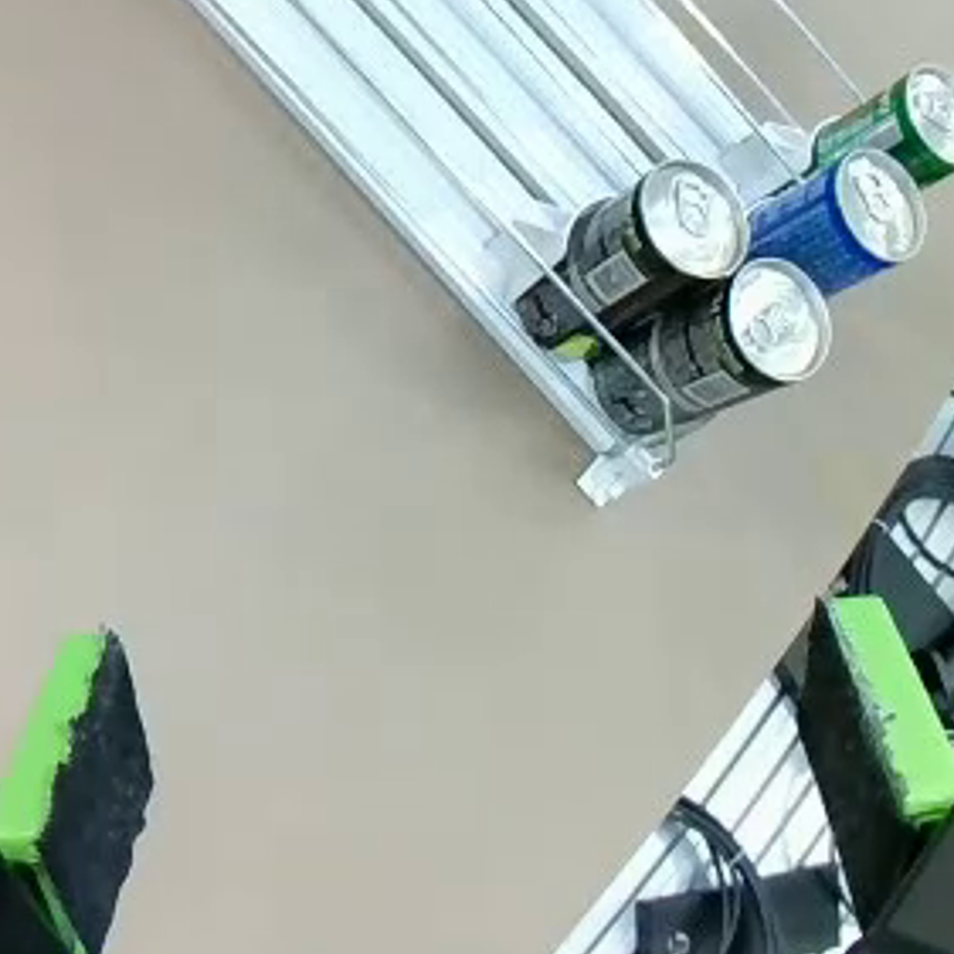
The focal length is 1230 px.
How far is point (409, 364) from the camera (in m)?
0.554
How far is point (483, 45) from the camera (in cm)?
61.5
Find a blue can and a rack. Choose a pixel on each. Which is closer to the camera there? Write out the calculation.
Blue can: pixel (843, 222), depth ≈ 48.8 cm
Rack: pixel (497, 42), depth ≈ 61.9 cm
Depths: 48.8 < 61.9
Closer to the camera: blue can
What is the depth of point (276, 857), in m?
0.467
